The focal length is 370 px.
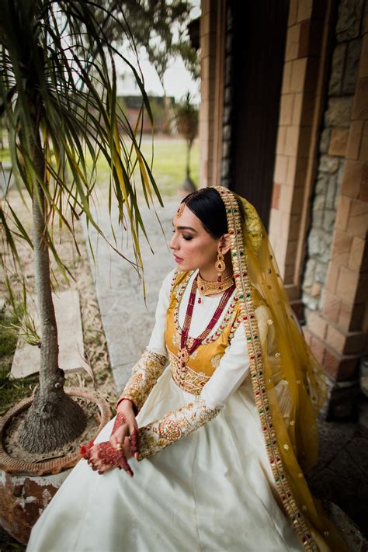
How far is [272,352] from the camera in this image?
170cm

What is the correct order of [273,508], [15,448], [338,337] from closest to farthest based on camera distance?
[273,508] → [15,448] → [338,337]

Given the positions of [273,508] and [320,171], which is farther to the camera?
[320,171]

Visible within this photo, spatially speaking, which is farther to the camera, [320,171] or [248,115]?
[248,115]

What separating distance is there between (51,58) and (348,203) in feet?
6.78

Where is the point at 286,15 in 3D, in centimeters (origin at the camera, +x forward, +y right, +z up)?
(333, 92, 233)

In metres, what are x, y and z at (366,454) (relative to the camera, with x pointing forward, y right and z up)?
(2.65, 1.31, -1.27)

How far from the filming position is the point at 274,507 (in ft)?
4.99

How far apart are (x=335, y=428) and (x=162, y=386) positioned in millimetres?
1684

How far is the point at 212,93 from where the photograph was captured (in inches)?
190

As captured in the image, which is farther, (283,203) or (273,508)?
(283,203)

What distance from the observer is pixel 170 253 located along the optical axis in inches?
243

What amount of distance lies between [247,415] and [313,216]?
2.00m

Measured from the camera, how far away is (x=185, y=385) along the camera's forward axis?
1824mm

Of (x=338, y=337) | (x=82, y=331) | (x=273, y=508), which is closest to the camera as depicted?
(x=273, y=508)

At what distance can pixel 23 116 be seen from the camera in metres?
1.16

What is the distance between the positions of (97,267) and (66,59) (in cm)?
408

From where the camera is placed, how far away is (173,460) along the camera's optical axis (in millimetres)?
1555

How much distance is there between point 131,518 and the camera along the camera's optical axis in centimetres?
136

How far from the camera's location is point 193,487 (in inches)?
58.7

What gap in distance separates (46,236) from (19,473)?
1144 millimetres

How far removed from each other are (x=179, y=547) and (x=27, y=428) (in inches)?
39.5

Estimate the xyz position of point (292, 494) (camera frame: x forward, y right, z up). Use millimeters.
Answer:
(1568, 457, -925)
